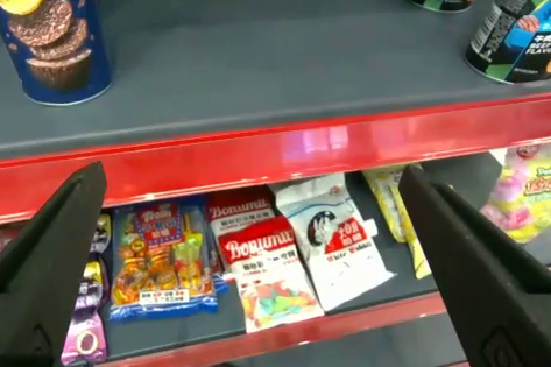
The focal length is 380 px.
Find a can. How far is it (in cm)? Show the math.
Location: (42, 8)
Endpoints: (5, 44), (100, 27)
Apparent size = √((100 - 5)² + (44 - 27)²) = 97 px
Physical size ≈ 6.0 cm
Distance = focal length · physical size / apparent size = 380 · 6.0 / 97 = 23.5 cm
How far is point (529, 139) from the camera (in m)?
0.30
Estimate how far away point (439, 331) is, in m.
1.00
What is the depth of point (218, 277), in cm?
61.7
